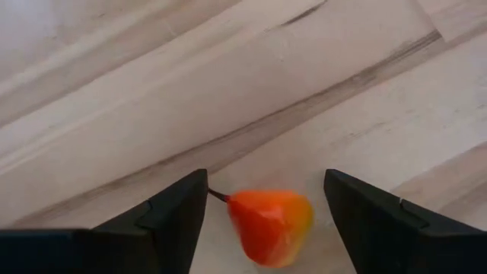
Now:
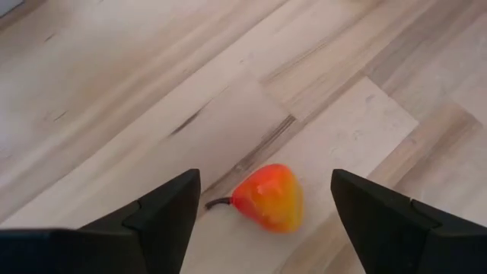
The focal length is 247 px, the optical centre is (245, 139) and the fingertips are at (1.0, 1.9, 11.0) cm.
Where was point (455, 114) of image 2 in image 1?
out of view
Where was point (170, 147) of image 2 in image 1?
[271, 45]
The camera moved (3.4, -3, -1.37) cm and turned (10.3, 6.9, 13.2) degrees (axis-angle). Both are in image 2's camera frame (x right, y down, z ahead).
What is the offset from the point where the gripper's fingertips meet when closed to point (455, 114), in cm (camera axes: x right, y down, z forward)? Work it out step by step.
In image 1: out of view, so can't triangulate
Depth by eye ≈ 13.8 cm
Right of the camera ≈ 11.9 cm
Down from the camera ≈ -1.4 cm
Offset = (right, down, depth) - fingertips = (11.9, -1.4, 13.8) - (1.0, 1.9, 11.0) = (10.9, -3.3, 2.8) cm
Would closing now pinch that exact spot? no
